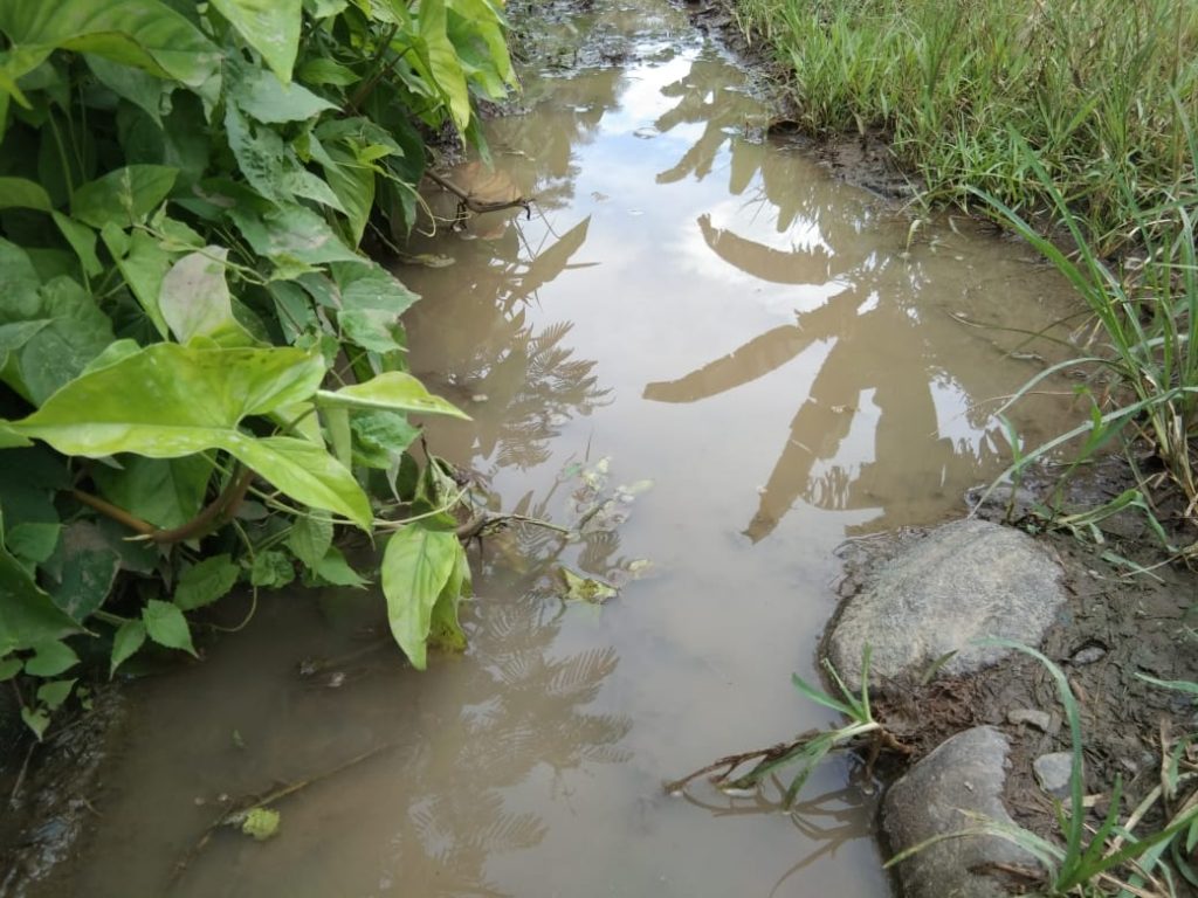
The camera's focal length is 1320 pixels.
Q: Would you mind estimating how wide the submerged twig at (261, 802) is in centimetres? Roughly is fine. Number only.
A: 1
Q: i need the depth for the uprooted grass plant at (804, 743)
I need it in centimetres. Roughly is fine. Number only.
A: 100
Q: Which lies at a shorter distance from the camera: the gray rock at (948, 603) or the yellow-green leaf at (390, 396)?
A: yellow-green leaf
